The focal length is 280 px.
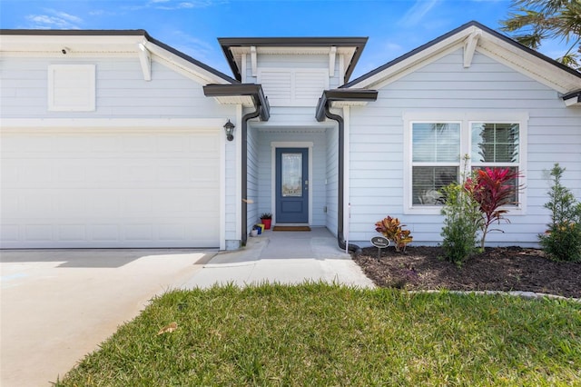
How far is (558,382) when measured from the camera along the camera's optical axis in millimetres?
1785

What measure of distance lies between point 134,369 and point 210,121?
4.44m

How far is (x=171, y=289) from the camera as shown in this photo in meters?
3.42

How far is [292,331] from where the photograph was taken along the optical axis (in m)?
2.37

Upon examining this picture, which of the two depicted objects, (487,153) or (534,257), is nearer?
(534,257)

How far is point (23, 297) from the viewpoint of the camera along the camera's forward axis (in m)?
3.25

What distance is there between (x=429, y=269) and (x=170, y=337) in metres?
3.41

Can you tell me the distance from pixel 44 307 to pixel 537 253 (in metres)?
7.21

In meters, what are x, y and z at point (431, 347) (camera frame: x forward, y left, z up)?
(2.16, -1.10, -1.20)

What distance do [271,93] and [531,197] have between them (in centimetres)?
558

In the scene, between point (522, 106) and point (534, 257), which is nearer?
point (534, 257)

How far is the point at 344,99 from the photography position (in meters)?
4.98

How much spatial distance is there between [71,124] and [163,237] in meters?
2.83

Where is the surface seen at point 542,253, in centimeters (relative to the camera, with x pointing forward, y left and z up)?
(473, -430, -103)

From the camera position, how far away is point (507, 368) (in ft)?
6.37

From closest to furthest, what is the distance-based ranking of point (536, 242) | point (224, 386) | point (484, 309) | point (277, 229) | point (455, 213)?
point (224, 386) → point (484, 309) → point (455, 213) → point (536, 242) → point (277, 229)

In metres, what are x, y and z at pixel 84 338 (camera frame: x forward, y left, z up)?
(2.39, 1.77, -1.25)

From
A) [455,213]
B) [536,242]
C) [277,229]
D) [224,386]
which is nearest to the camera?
[224,386]

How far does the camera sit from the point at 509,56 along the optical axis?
5234mm

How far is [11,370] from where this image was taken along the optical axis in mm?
2012

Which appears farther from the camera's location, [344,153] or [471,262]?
[344,153]

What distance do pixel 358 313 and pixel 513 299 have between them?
1.76 meters

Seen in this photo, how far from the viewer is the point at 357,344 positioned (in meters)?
2.20
